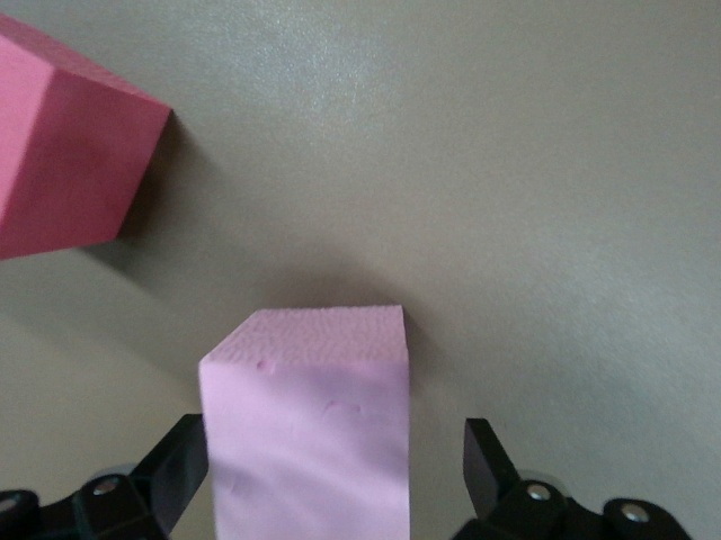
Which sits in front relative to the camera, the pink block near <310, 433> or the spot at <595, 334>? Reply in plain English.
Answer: That would be the pink block near <310, 433>.
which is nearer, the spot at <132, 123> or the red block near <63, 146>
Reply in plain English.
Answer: The red block near <63, 146>, I think.
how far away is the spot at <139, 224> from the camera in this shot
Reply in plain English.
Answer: 17.7 cm, roughly.
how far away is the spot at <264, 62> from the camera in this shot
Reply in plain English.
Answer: Somewhere near 16.2 cm.
